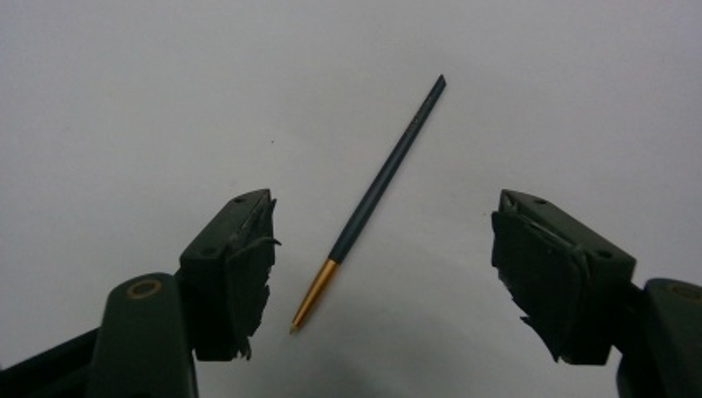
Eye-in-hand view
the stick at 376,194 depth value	17.6 cm
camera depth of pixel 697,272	15.5 cm
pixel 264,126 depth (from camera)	19.2 cm
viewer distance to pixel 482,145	17.5 cm
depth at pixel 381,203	17.7 cm
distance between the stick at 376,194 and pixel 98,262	15.3 cm
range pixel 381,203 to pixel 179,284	11.8 cm
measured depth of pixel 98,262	19.1 cm
